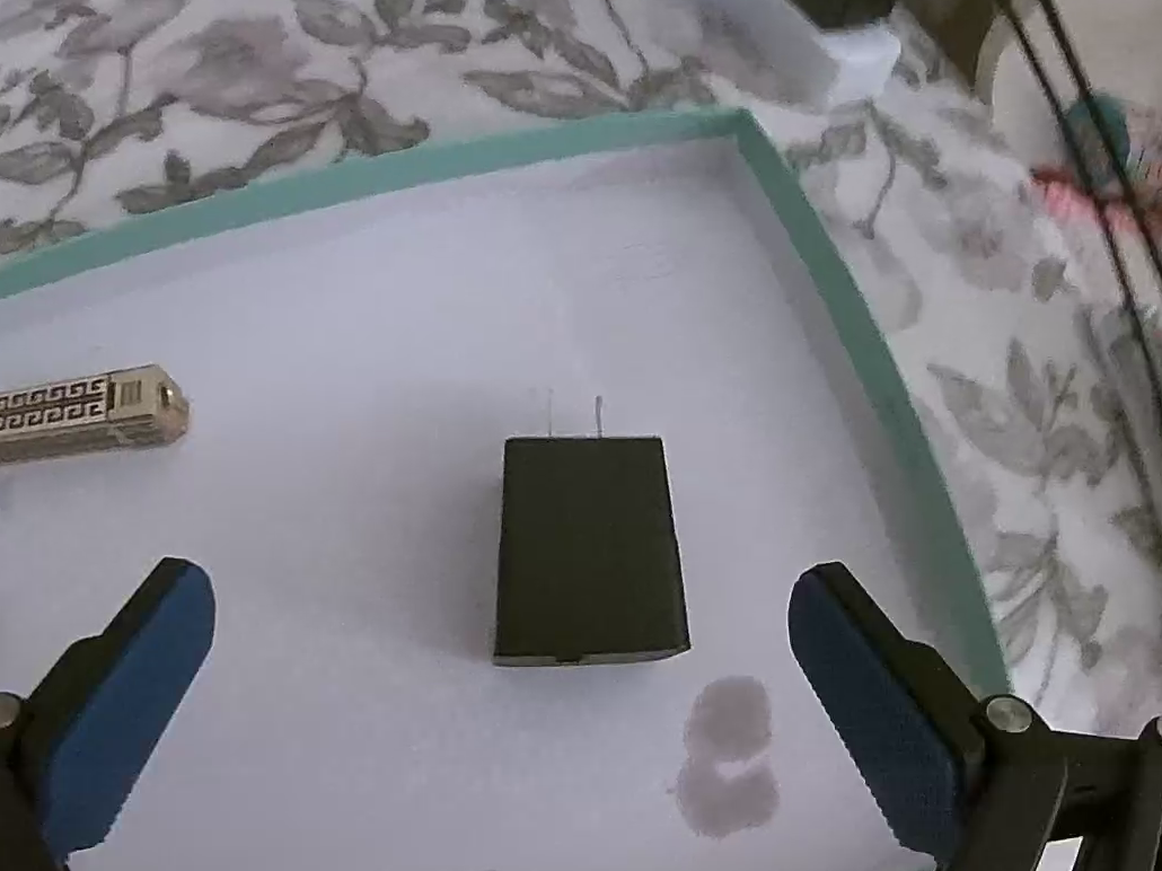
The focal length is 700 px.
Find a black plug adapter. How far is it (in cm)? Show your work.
Position in the image: (587, 548)
Opposite edges: (499, 552), (678, 545)
Span in the image = sqrt((678 - 499)^2 + (552 - 545)^2) = 179 px
Actual span: about 3.9 cm
Depth = focal length * actual span / span in the image = 700 * 3.9 / 179 = 15.3 cm
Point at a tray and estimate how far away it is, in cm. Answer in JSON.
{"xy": [302, 210], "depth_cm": 19.8}
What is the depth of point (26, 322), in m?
0.195
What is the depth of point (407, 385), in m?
0.190
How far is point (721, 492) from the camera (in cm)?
17.8
